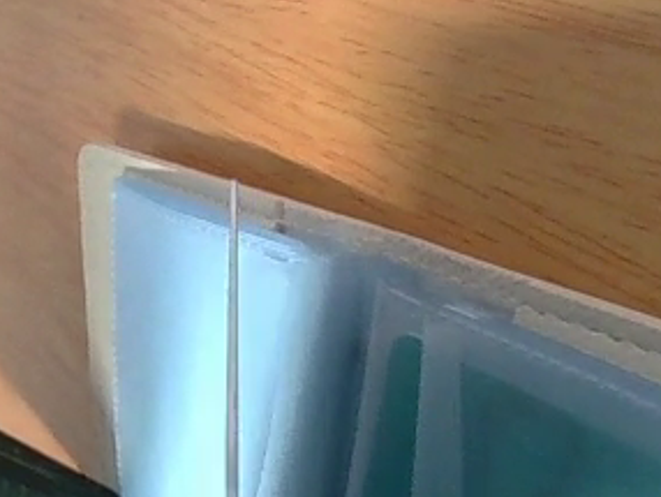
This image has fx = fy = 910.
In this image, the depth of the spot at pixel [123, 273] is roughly 0.159 metres.
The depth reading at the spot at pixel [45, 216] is 0.210 metres.
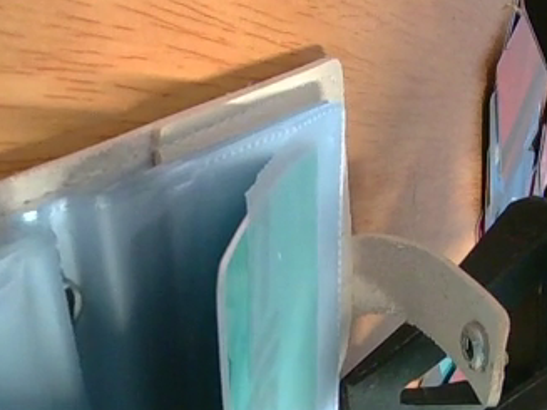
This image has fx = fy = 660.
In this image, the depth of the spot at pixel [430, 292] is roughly 0.138 metres.
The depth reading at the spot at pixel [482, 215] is 0.276 metres.
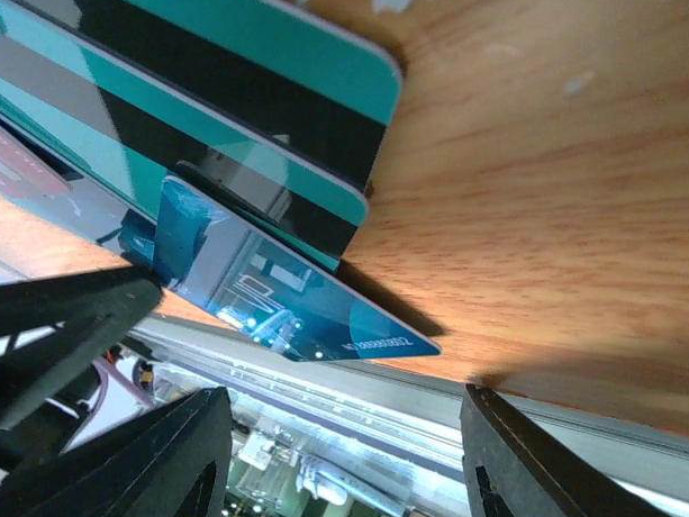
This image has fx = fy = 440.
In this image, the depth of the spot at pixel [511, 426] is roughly 0.073 metres.
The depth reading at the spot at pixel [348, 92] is 0.039 metres.
